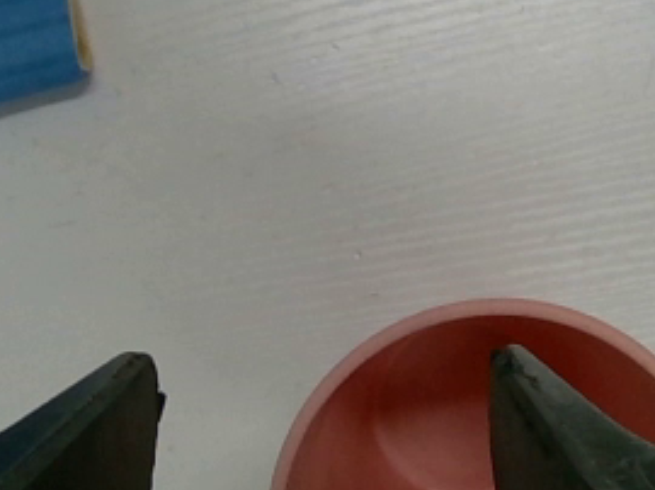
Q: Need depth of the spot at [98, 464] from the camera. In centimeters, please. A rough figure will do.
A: around 11 cm
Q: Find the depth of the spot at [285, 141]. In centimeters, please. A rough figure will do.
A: around 31 cm
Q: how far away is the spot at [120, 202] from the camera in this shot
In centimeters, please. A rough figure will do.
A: around 31 cm
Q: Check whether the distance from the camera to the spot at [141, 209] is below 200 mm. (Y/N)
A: N
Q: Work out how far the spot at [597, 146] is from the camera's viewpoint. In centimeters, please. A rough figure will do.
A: around 30 cm
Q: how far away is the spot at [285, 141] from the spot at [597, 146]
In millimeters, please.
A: around 100 mm
